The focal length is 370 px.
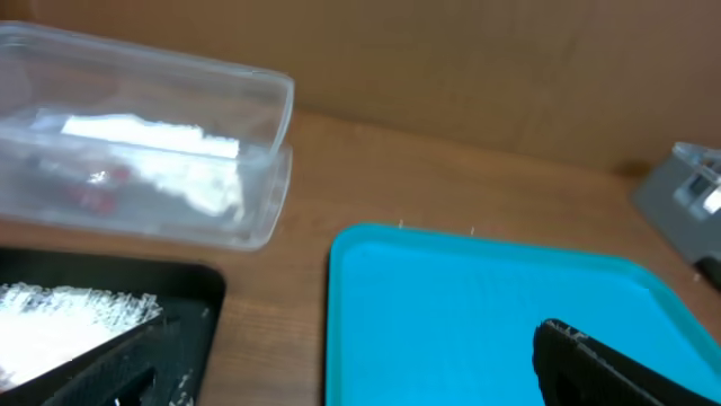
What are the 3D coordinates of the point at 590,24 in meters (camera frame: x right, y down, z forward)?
(0.327, -0.258, 0.518)

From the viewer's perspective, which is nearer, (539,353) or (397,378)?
(539,353)

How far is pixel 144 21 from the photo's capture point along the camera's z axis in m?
0.521

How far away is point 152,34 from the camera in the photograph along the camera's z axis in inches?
20.94

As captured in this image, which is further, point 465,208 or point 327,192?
point 465,208

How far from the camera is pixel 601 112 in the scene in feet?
1.995

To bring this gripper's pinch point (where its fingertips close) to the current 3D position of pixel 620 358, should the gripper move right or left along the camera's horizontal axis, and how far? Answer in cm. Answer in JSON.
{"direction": "right", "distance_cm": 5.1}

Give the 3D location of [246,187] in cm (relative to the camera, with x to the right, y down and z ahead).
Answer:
(-10.5, -1.5, 33.2)

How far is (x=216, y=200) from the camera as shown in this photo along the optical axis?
0.352m

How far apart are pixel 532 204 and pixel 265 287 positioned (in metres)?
0.416

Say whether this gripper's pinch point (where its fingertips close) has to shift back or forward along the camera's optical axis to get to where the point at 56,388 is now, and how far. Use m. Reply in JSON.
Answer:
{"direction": "back", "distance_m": 0.037}

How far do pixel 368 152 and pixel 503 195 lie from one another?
0.696 feet

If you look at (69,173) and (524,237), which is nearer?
(69,173)

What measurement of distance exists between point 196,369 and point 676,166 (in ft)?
2.299

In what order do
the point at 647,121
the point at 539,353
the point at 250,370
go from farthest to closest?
the point at 647,121 → the point at 250,370 → the point at 539,353

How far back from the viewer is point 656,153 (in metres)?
0.662

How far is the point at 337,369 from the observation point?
0.285 metres

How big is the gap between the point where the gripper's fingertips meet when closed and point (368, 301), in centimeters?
25.7

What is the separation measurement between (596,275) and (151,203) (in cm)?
51.4

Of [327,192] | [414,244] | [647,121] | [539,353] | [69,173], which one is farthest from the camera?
[647,121]

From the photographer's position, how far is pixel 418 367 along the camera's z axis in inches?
12.13

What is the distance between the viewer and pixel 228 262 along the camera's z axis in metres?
0.346

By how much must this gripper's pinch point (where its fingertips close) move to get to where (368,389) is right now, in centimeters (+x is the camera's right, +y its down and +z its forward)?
(0.6, 11.0, 18.8)

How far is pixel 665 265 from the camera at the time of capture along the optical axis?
0.509m

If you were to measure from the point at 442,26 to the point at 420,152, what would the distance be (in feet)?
0.611

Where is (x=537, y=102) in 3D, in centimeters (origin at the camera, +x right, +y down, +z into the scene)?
(28.7, -16.8, 59.5)

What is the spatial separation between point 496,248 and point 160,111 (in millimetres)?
451
